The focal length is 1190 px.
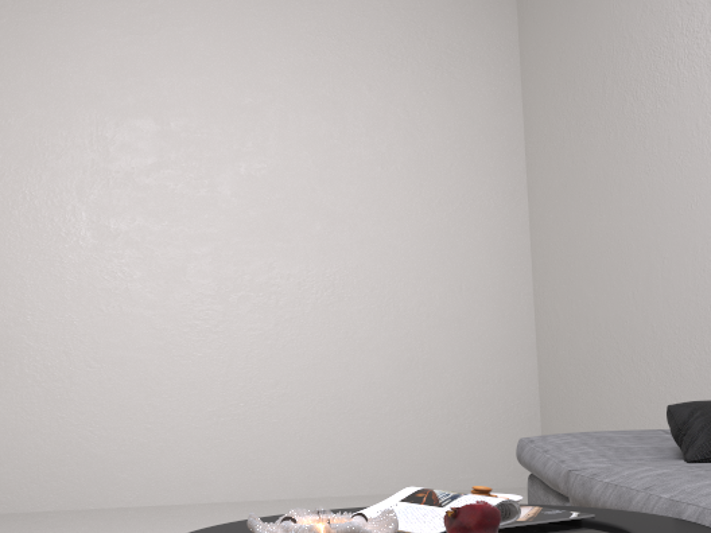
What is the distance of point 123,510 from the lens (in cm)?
641

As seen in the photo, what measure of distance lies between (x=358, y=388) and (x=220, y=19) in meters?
2.28

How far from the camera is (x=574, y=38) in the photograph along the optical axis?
248 inches

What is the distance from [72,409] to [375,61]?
2.67 m

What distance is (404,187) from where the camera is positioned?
6999 mm

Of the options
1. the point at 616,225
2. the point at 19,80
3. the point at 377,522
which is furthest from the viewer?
the point at 19,80

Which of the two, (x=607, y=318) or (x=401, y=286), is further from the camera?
(x=401, y=286)

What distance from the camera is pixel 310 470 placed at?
6.76 metres

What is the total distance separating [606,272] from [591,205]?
38cm

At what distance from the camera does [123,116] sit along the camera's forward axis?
675 cm

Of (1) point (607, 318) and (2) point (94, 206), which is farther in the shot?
(2) point (94, 206)

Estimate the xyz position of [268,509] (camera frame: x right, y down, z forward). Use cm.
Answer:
(-46, 128, 627)

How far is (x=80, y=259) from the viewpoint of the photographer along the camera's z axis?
21.8 ft

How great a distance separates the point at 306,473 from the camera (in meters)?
6.76

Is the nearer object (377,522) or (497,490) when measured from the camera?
(377,522)

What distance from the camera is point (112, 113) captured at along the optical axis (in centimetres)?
674

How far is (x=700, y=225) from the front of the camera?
497 cm

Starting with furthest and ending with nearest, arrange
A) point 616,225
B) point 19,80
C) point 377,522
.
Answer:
point 19,80, point 616,225, point 377,522

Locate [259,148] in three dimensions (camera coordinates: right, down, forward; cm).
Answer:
(-56, -68, 687)

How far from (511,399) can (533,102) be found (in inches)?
67.7

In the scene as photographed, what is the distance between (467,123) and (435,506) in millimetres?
5084

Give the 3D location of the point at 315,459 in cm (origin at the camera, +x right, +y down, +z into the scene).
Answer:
(-23, 109, 677)

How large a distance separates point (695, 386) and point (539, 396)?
2.01m
